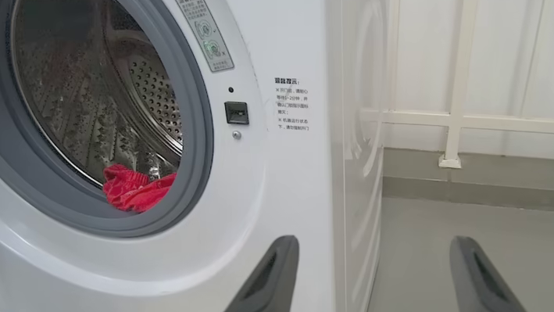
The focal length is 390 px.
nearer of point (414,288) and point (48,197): Point (48,197)
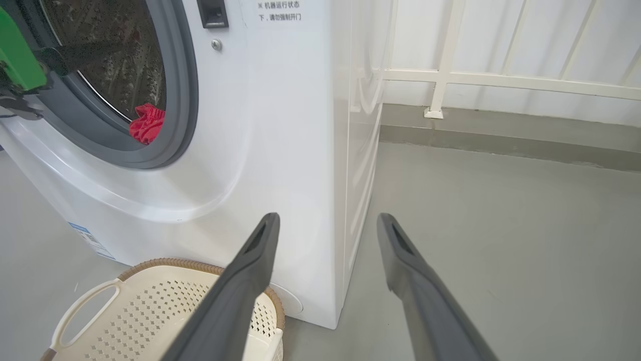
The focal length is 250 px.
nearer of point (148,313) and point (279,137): Point (279,137)
